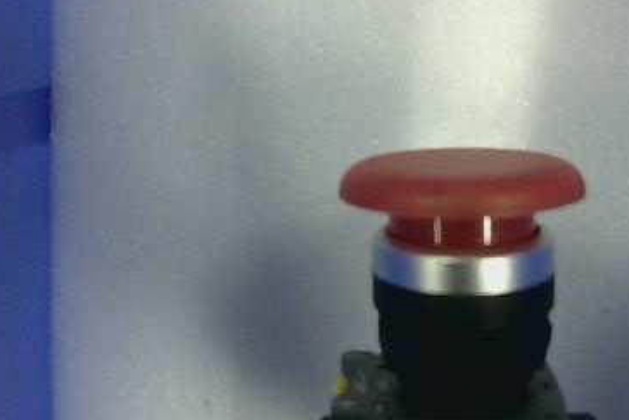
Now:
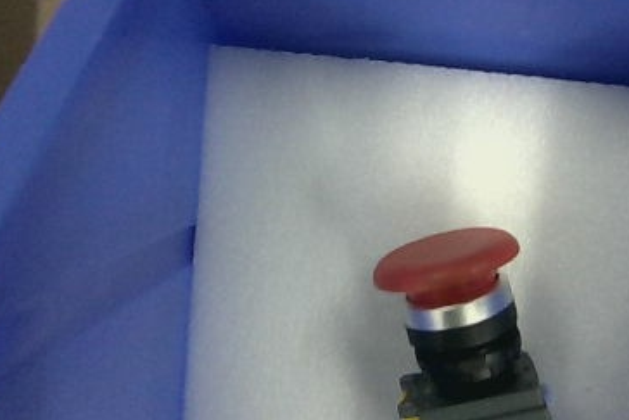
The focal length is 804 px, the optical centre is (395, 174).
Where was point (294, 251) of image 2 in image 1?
[193, 121]
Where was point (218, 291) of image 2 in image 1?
[88, 178]
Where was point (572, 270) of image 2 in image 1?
[588, 144]
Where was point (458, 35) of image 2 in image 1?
out of view
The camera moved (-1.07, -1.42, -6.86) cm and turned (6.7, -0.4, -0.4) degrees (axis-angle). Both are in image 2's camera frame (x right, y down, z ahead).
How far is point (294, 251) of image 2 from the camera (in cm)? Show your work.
Match in image 1: (193, 121)
Lens distortion: small
Corrected for the turn = (193, 121) rotated by (-6.7, 0.4, 0.4) degrees = (199, 214)
Shift in x = 199 - 294 = -95 px
Pixels from centre = 199 - 395 = -196 px
Depth = (focal length * move right - pixels from centre * move ahead) / shift = (804 * (-1.07) - (-196) * (-6.86)) / (-95) = (-860.28 - 1344.56) / (-95) = -2204.84 / (-95) = 23.2 cm
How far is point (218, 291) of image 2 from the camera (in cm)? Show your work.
Match in image 1: (88, 178)
Lens distortion: small
Corrected for the turn = (88, 178) rotated by (-6.7, 0.4, 0.4) degrees = (92, 270)
Shift in x = 92 - 218 = -126 px
Pixels from centre = 92 - 395 = -303 px
Depth = (focal length * move right - pixels from centre * move ahead) / shift = (804 * (-1.07) - (-303) * (-6.86)) / (-126) = (-860.28 - 2078.58) / (-126) = -2938.86 / (-126) = 23.3 cm
